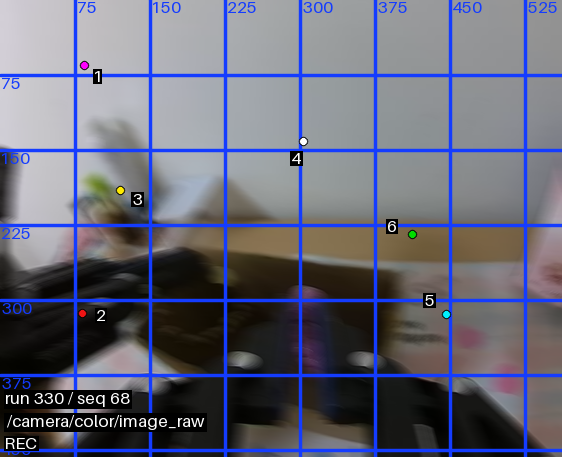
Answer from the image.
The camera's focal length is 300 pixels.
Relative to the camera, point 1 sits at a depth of 369 mm.
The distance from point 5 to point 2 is 285 mm.
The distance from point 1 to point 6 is 584 mm.
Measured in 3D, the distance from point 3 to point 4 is 333 mm.
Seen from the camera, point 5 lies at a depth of 244 mm.
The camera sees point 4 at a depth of 353 mm.
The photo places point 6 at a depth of 341 mm.
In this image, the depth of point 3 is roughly 466 mm.
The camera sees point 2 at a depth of 90 mm.
